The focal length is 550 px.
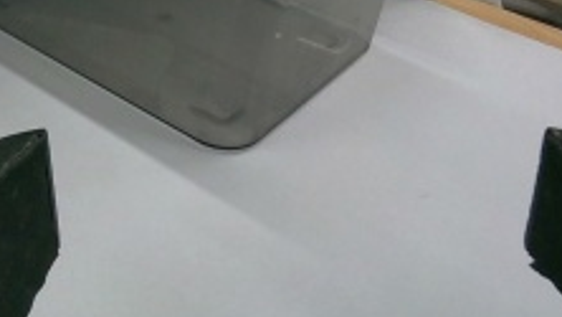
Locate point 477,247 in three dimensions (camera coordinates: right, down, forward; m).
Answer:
(0.080, 0.036, 0.235)

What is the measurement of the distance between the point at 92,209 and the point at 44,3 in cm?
11.9

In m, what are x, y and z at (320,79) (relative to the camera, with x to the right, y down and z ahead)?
(0.021, -0.043, 0.297)

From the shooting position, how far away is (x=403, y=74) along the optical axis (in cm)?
33.5

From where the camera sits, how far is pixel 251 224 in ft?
0.733

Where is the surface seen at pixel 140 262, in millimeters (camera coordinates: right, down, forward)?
(-51, 37, 200)

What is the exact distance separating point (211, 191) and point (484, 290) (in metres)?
0.114

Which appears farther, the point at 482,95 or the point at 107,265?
the point at 482,95

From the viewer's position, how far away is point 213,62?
226 mm

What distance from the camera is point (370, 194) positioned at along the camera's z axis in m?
0.249

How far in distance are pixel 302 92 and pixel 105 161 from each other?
4.09 inches

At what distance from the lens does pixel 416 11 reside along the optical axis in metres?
0.411

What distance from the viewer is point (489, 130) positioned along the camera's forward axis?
304mm

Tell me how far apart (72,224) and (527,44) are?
0.334 m

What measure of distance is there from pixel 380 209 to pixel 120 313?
117mm

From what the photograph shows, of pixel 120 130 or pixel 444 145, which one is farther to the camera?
pixel 444 145

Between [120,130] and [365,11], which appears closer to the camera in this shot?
[120,130]

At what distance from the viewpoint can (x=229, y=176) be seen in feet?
0.796

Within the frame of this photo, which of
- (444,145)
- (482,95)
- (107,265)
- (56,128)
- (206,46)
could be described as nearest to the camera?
(107,265)

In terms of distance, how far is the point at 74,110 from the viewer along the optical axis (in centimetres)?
25.8

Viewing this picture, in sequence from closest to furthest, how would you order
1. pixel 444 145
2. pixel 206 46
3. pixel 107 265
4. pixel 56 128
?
pixel 107 265, pixel 206 46, pixel 56 128, pixel 444 145

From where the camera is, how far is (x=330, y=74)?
0.306 m
